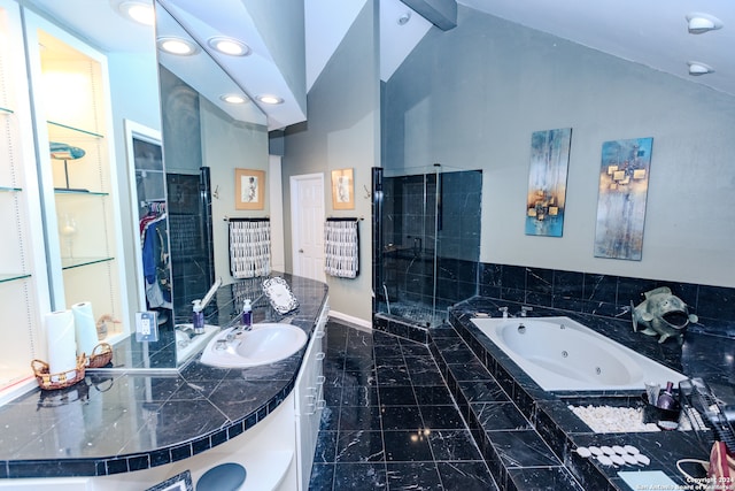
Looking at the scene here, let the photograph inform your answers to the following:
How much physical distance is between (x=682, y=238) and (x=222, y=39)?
158 inches

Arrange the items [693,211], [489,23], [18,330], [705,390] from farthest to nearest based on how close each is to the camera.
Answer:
[489,23] > [693,211] > [705,390] > [18,330]

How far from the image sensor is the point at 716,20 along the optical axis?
1.70 m

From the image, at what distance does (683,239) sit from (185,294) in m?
4.10

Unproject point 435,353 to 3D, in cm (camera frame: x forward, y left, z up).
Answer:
(346, -72, -113)

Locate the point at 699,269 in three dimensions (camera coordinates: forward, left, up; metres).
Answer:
(2.99, -3.01, -0.22)

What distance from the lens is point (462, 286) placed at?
4.35 m

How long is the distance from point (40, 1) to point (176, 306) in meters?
1.33

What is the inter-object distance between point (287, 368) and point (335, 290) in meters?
3.25

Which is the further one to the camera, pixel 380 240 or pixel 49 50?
pixel 380 240

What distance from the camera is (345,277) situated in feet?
15.0

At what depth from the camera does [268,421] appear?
4.96ft

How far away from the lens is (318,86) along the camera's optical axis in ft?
15.3

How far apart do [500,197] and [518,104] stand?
1099 millimetres

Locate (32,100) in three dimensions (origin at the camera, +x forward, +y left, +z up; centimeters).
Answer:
(128, 130, 56)

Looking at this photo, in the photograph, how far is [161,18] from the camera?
1.44 m

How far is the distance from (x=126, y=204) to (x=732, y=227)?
175 inches

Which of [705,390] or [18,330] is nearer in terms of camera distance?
[18,330]

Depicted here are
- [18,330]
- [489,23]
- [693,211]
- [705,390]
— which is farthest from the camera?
[489,23]

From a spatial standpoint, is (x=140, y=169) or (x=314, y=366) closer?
(x=140, y=169)

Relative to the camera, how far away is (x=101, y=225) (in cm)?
154

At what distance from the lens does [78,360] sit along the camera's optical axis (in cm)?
140

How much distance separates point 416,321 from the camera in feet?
13.3
